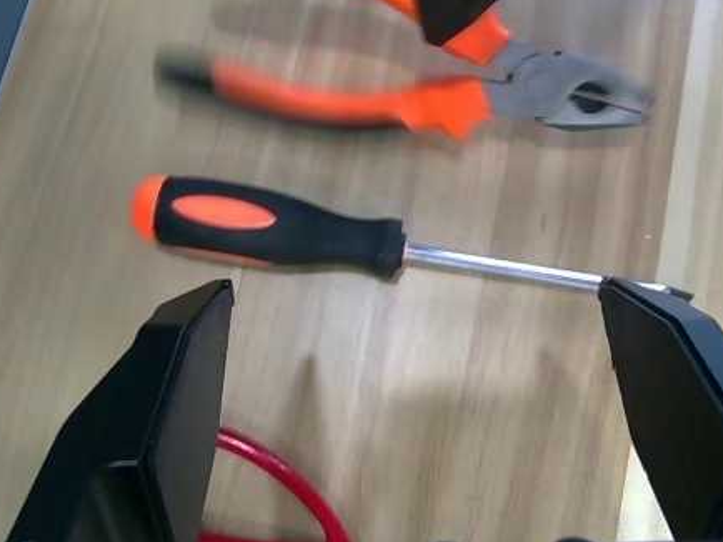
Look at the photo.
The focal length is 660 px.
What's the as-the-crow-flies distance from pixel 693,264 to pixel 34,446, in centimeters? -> The distance is about 22.8 centimeters.
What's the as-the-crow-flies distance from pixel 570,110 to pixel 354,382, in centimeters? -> The distance is about 11.6 centimeters.
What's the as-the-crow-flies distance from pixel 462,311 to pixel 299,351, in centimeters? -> The distance is about 5.6 centimeters.
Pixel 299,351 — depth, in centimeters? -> It's about 22.1 centimeters away.
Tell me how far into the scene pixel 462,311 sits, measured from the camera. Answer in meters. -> Somewhere near 0.217 meters.
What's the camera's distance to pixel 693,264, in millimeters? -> It's 210 millimeters away.
